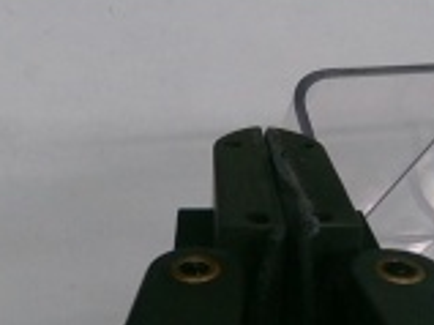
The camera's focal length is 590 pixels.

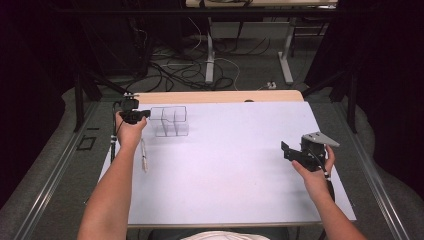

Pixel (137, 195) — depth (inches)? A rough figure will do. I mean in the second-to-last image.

Pixel (137, 195) sits about 8 inches away.

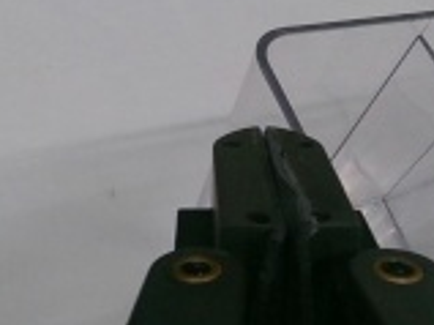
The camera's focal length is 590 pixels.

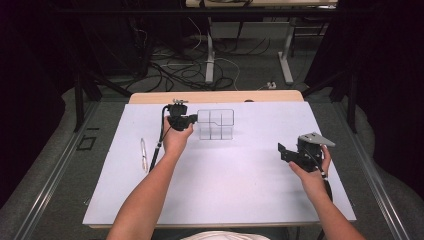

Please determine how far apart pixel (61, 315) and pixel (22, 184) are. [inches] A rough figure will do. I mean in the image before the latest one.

About 2 inches.

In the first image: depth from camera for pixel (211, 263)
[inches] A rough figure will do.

It's 3 inches away.

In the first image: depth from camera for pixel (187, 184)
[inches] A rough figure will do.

Somewhere near 8 inches.

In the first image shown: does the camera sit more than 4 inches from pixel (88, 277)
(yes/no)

yes

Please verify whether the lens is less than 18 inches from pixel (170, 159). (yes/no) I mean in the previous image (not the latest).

yes

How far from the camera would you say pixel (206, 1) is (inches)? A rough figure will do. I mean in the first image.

I'd estimate 10 inches.

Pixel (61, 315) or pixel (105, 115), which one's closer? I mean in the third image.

Pixel (61, 315) is nearer the lens.

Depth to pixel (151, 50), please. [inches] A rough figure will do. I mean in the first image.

I'd estimate 9 inches.

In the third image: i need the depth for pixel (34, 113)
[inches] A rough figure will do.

I'd estimate 8 inches.

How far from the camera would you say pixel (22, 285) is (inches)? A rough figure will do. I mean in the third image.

The depth is 7 inches.

